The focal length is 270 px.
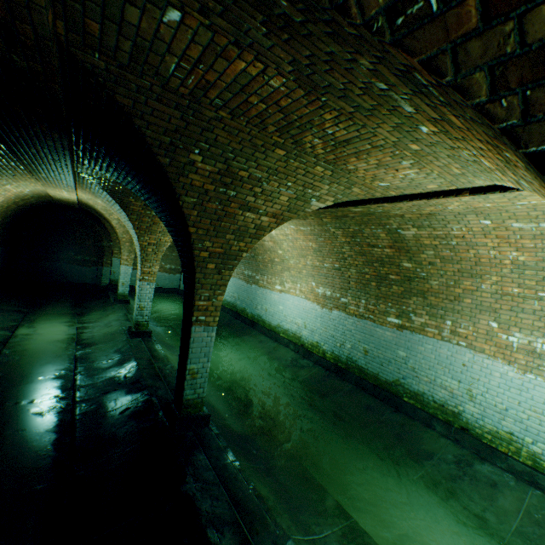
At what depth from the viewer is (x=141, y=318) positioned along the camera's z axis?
8.78m

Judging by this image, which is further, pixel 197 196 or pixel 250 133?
pixel 197 196

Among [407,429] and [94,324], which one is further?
[94,324]

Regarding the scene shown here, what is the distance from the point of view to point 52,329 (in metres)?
9.62

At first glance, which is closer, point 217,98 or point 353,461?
point 217,98

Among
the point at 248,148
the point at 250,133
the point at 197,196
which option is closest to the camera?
the point at 250,133

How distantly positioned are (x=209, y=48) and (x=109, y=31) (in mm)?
628

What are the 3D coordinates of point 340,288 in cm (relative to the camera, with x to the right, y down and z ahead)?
(207, 48, 833)

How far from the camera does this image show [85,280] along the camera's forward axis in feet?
53.4

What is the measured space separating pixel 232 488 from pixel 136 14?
4846mm

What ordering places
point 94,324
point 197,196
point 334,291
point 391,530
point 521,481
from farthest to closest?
1. point 94,324
2. point 334,291
3. point 521,481
4. point 391,530
5. point 197,196

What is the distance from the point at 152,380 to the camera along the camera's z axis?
6.19m

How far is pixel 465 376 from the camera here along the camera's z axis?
5.57 m

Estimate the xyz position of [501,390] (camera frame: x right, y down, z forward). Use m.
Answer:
(4.28, 2.21, 5.10)

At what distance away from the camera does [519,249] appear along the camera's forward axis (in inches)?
175

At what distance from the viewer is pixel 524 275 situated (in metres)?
4.64

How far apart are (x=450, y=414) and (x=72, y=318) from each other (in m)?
13.3

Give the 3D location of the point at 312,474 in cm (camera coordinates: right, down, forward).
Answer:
(68, 339, 457)

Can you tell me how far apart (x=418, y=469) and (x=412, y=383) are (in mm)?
1823

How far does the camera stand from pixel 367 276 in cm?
743

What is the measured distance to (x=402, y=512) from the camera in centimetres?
423

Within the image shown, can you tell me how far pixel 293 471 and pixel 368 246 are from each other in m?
5.06

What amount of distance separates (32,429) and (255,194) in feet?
18.5
